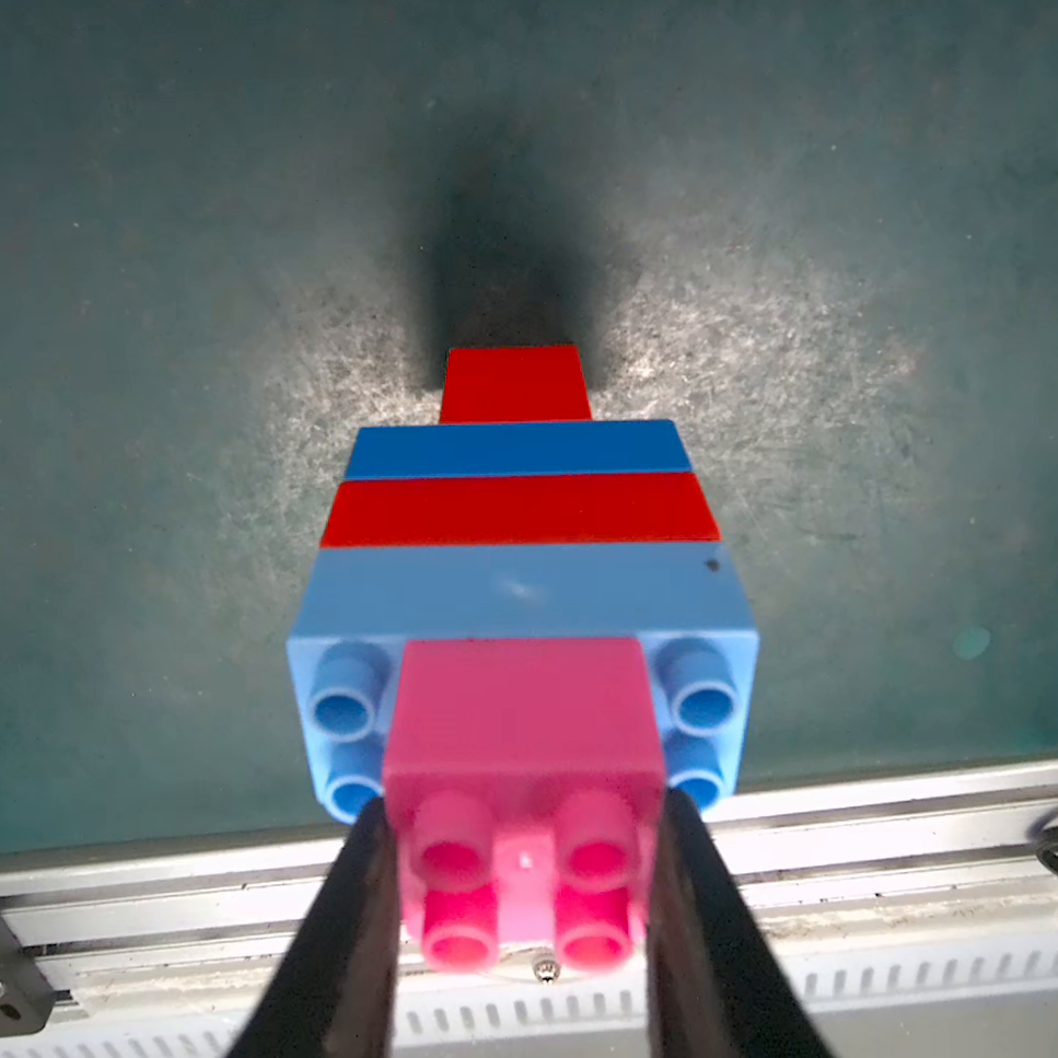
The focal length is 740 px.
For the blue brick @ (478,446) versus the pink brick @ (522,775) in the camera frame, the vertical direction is up.
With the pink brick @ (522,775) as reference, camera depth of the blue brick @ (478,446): farther.
